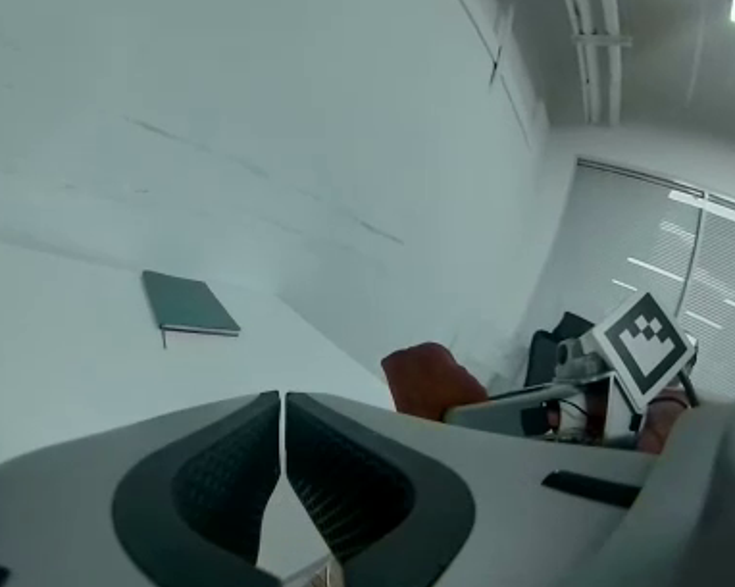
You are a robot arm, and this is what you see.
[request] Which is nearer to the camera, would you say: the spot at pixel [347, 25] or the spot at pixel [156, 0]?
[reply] spot at pixel [156, 0]
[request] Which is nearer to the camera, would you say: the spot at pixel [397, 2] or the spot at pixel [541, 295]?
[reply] spot at pixel [397, 2]
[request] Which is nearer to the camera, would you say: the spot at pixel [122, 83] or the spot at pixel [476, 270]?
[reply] spot at pixel [122, 83]
